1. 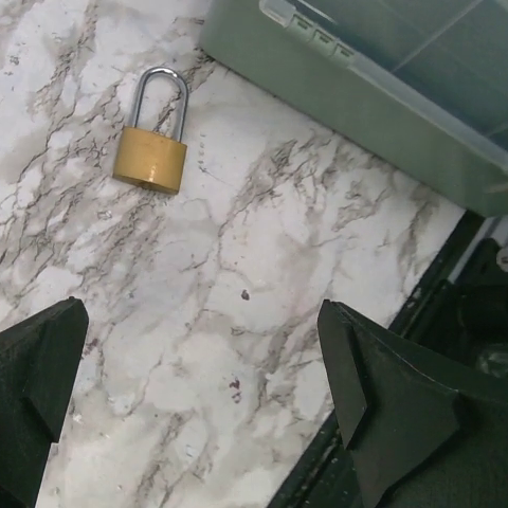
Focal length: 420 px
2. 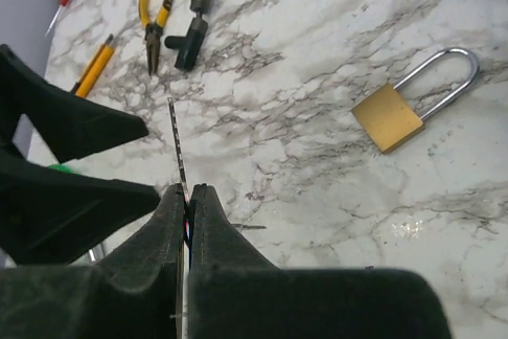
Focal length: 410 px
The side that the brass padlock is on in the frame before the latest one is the left.
